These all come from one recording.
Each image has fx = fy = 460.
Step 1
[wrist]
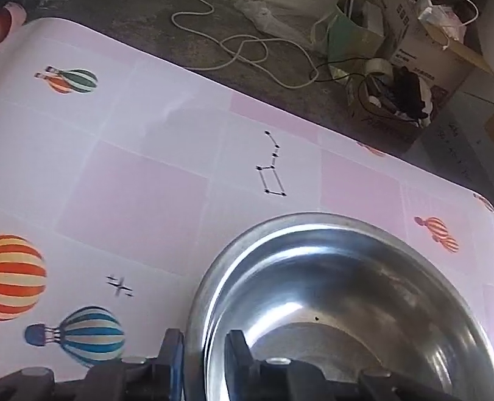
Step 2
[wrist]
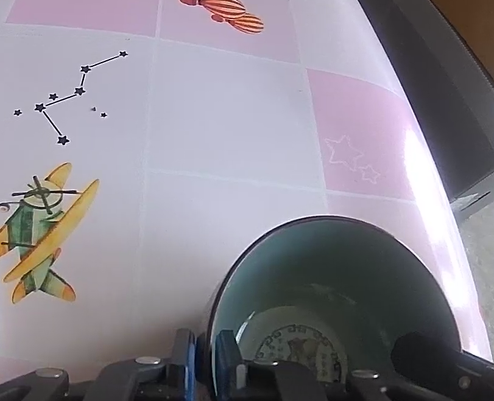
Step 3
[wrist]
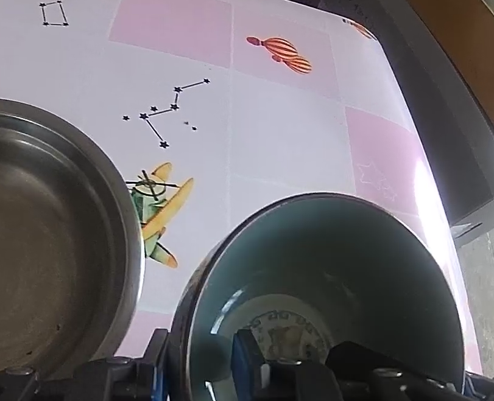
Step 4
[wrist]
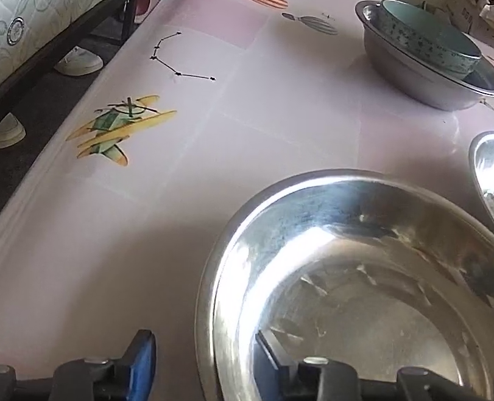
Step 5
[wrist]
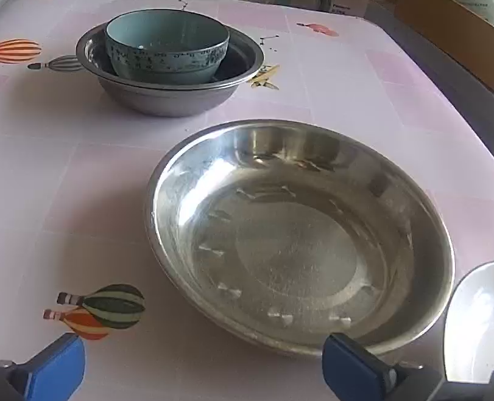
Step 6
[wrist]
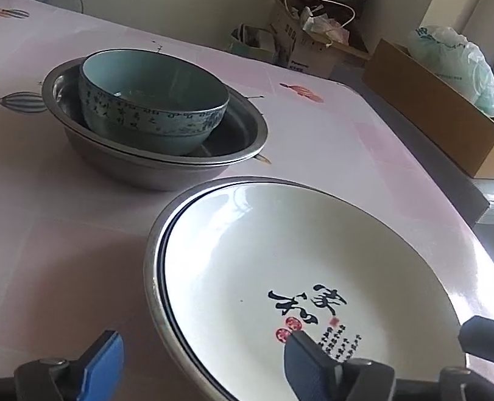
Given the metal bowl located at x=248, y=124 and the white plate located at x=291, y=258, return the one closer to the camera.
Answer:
The white plate.
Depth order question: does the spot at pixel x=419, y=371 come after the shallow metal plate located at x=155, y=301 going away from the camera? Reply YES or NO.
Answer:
YES.
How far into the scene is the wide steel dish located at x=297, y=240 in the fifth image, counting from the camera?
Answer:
12.2 inches.
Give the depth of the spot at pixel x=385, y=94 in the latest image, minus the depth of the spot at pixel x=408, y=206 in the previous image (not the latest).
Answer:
27.3 inches.
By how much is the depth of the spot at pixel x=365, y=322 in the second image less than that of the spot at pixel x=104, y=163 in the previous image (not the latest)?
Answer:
5.9 inches.
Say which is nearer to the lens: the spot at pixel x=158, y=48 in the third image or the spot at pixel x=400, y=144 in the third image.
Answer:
The spot at pixel x=158, y=48 in the third image.
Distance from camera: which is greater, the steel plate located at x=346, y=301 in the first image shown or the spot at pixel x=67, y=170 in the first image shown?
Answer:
The spot at pixel x=67, y=170 in the first image shown.
